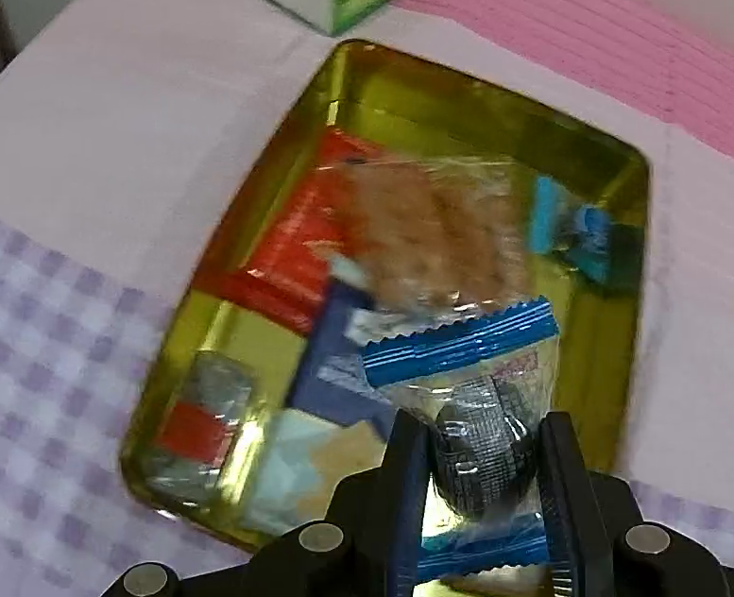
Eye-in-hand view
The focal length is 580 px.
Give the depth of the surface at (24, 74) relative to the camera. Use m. Roughly 0.305 metres.
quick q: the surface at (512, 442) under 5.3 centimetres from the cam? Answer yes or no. no
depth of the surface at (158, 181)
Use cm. The depth is 28.6 centimetres.
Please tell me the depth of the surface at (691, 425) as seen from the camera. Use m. It's 0.263 metres away.
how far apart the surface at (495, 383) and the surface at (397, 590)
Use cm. roughly 5.4 centimetres
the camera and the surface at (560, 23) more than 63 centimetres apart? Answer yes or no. no
